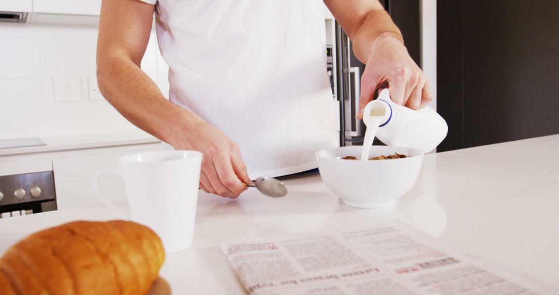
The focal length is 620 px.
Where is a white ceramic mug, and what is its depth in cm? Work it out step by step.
Location: (160, 192)
Endpoints: (133, 155), (191, 241)
Span in pixels = √((191 - 133)² + (241 - 155)²) = 104 px
Physical span ≈ 11.6 cm
Distance from the camera = focal length × physical span / span in pixels = 620 × 11.6 / 104 = 69.2 cm
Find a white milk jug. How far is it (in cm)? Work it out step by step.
Location: (403, 124)
Endpoints: (364, 113), (445, 135)
Span in pixels = √((445 - 364)² + (135 - 113)²) = 84 px
Physical span ≈ 13.2 cm
Distance from the camera = focal length × physical span / span in pixels = 620 × 13.2 / 84 = 97.4 cm
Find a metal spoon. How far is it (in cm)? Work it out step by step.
Location: (269, 187)
Endpoints: (246, 183), (287, 191)
Span in pixels = √((287 - 246)² + (191 - 183)²) = 42 px
Physical span ≈ 5.5 cm
Distance from the camera = focal length × physical span / span in pixels = 620 × 5.5 / 42 = 81.2 cm
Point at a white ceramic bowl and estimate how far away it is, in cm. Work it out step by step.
Location: (369, 175)
Endpoints: (321, 175), (418, 175)
Span in pixels = 418 - 321 = 97 px
Physical span ≈ 13.2 cm
Distance from the camera = focal length × physical span / span in pixels = 620 × 13.2 / 97 = 84.4 cm
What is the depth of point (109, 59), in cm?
104.9
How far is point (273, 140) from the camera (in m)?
1.165
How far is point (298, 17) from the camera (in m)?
1.192
